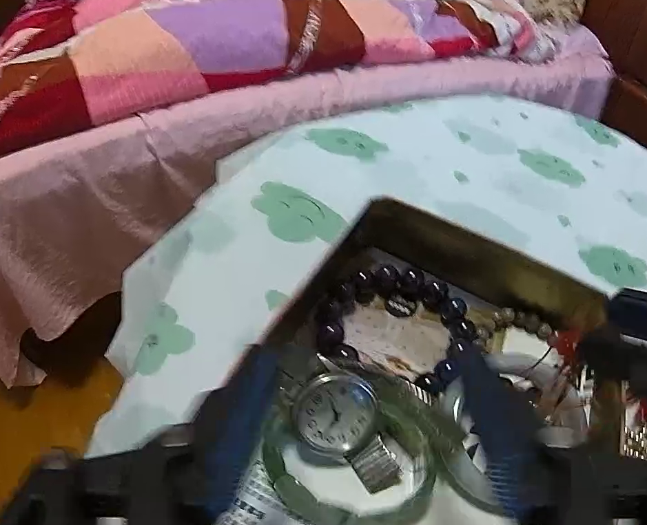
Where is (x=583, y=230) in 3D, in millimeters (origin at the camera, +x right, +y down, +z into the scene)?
(204, -24, 288)

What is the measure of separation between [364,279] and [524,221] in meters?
0.15

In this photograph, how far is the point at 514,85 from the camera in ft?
3.16

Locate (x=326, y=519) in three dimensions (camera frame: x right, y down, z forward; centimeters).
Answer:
(-0.1, 9.7, 13.8)

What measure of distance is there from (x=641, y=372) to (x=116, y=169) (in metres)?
0.69

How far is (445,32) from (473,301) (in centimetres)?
94.8

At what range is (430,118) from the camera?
368 millimetres

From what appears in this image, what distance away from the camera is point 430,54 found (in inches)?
34.86

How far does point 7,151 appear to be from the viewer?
1.743 ft

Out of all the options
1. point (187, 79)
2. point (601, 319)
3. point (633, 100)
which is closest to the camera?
point (601, 319)

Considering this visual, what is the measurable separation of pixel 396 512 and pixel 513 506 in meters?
0.09

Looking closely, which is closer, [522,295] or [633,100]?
[522,295]

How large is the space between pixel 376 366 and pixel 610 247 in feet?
0.73

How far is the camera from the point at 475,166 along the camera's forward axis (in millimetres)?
329

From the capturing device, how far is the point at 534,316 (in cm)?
21.8

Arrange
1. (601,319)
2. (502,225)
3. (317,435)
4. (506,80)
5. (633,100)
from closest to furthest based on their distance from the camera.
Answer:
(317,435) < (601,319) < (502,225) < (506,80) < (633,100)

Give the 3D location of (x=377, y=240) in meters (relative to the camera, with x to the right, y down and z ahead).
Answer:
(0.031, -0.012, 0.240)

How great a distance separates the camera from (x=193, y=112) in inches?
25.68

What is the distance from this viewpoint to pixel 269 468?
0.14 m

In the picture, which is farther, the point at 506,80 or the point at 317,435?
the point at 506,80

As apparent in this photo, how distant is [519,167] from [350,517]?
0.31 meters

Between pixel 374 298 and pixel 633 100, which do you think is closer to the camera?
pixel 374 298

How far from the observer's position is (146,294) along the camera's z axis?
26.7 centimetres
